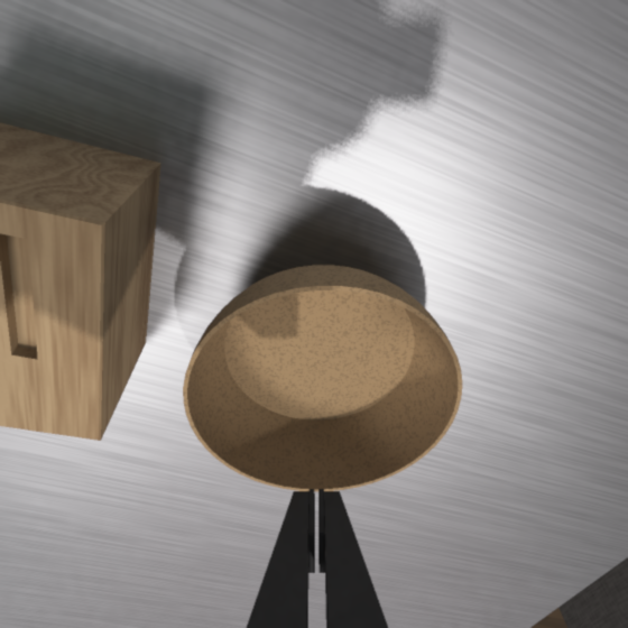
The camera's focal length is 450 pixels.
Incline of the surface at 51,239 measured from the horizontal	0°
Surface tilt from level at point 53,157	90°
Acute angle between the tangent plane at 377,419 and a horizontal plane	64°
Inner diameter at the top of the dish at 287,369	8cm
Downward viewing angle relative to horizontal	57°
